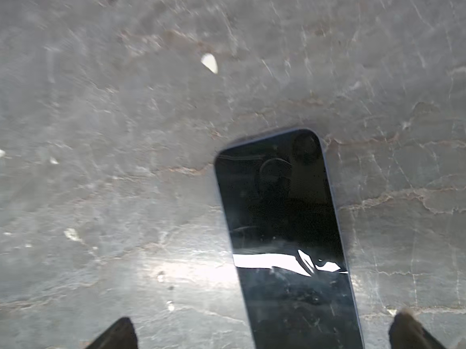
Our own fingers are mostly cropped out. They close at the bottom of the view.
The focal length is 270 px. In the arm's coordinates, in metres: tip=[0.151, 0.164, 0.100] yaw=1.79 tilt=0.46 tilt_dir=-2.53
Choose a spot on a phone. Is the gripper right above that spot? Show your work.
Phone: pixel (289, 247)
Spot straight below the gripper: (282, 256)
Gap right in the picture ≈ 0.004 m
Gap up in the picture ≈ 0.006 m
Picture right, in the arm's axes = (cos(yaw), sin(yaw)) = (cos(1.79), sin(1.79)) = (-0.217, 0.976)
Picture up, in the arm's axes = (-sin(yaw), cos(yaw)) = (-0.976, -0.217)
Move = gap right × picture right + gap up × picture up = 0.004 × (-0.217, 0.976) + 0.006 × (-0.976, -0.217) = (-0.007, 0.003) m
New position = tip + move = (0.151, 0.164) + (-0.007, 0.003) = (0.144, 0.167) m
Length of the move = √((-0.007)² + 0.003²) = 0.008 m
Lined up (within 0.02 m)? 0.008 < 0.02, so yes
